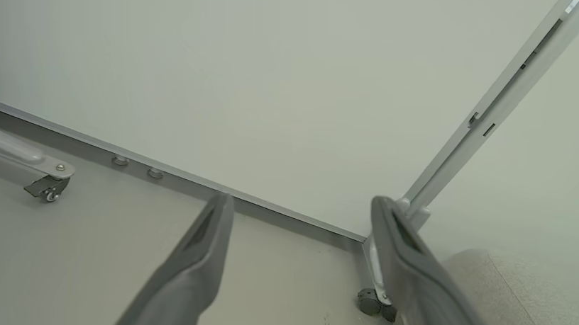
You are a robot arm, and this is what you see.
Looking through the camera, pixel 94,299 is about 58.9cm away.
Looking through the camera, pixel 533,129 is about 84.8cm away.
Looking through the camera, pixel 34,174 is about 70.1cm away.
Looking through the camera, pixel 72,37 is about 72.6cm away.
Looking through the camera, pixel 313,163 is about 88.2cm away.
Looking through the camera, pixel 22,94 is about 77.4cm away.
The straight-line distance between pixel 533,129 and pixel 72,37 is 105.8cm.
